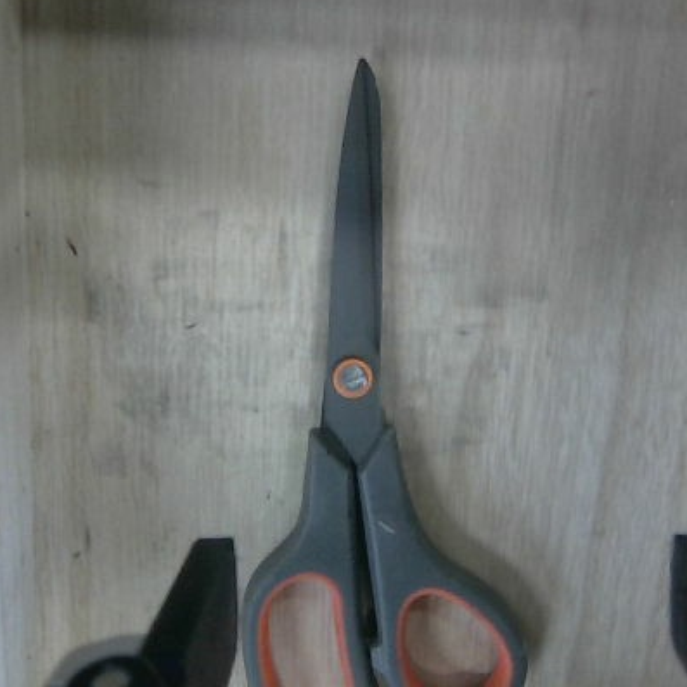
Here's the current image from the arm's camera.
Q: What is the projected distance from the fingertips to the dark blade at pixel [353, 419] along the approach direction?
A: 2.2 in
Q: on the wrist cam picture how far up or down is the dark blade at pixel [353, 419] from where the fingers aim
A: up 0.5 in
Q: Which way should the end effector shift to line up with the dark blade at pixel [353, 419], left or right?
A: left
